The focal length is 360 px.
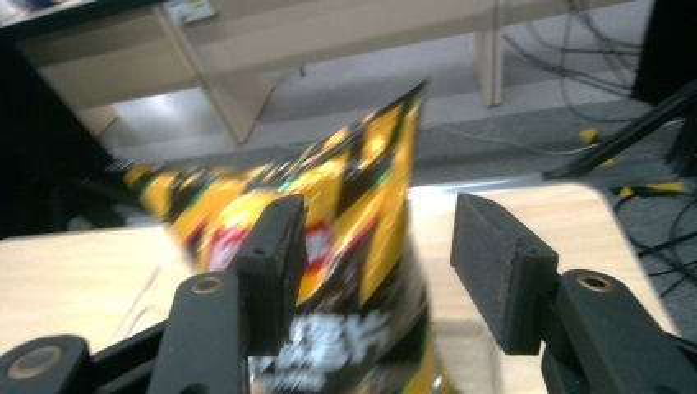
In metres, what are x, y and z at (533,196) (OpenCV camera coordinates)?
(0.177, -0.001, 0.340)

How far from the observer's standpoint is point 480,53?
1.467 metres

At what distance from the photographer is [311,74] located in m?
2.085

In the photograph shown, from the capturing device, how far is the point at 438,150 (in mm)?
1395

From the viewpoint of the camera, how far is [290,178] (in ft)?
0.536

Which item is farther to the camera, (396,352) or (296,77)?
(296,77)

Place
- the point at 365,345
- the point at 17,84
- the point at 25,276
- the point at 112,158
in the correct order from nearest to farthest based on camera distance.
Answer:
the point at 365,345, the point at 25,276, the point at 17,84, the point at 112,158

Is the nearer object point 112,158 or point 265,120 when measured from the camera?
point 112,158

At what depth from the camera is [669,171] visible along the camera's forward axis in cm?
106.7

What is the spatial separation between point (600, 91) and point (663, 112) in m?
0.507

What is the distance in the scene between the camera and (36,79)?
1.028 meters

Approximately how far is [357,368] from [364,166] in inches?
3.58

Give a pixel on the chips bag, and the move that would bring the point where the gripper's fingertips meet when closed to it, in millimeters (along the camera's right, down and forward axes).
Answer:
[362, 204], offset (-2, -3, 50)

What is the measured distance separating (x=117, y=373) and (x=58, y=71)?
2.008 m

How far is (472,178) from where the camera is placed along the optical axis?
1259 millimetres

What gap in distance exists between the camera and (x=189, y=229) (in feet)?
0.558

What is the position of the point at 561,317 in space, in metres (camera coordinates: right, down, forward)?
(0.039, 0.022, 0.064)

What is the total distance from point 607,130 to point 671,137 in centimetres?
17.1
